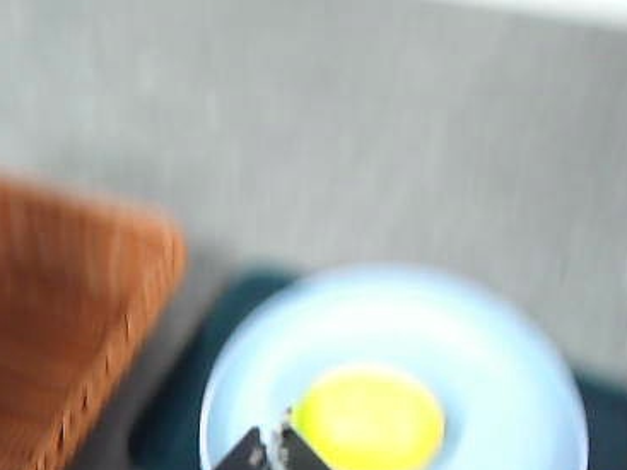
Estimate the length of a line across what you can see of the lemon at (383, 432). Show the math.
Actual size ≈ 6.8 cm
Edge pixels: (321, 376), (425, 469)
Size in pixels = √((425 - 321)² + (469 - 376)²) = 140 px
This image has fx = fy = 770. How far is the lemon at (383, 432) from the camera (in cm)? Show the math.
Distance = focal length × actual size / size in pixels = 770 × 6.8 / 140 = 37.4 cm
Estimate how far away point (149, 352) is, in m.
0.475
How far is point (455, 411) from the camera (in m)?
0.427
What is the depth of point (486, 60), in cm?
62.9
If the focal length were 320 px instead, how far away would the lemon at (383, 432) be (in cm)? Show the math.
Distance = focal length × actual size / size in pixels = 320 × 6.8 / 140 = 15.5 cm
